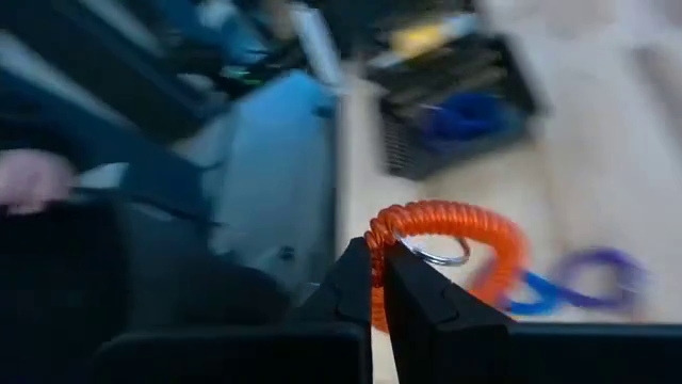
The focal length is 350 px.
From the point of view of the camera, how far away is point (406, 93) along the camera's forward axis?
15.70 inches

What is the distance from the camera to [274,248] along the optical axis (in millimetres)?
1699

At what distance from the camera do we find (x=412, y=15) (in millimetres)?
478

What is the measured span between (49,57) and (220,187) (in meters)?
1.382

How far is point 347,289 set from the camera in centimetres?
7.1

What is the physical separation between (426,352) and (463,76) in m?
0.370

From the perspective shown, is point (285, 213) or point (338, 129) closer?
point (338, 129)

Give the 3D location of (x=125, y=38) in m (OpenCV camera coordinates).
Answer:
(-1.458, -1.005, 2.231)

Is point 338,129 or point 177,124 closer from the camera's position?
point 338,129

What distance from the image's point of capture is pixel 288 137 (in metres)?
2.009

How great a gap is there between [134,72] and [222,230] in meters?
1.325

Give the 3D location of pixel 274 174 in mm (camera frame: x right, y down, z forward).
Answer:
(-412, -102, 1940)

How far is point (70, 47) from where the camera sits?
2176mm

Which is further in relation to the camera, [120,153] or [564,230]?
[120,153]

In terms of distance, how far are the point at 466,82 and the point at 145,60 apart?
258.6 centimetres

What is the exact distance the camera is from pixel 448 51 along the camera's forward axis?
0.392 m

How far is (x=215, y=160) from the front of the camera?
94.36 inches
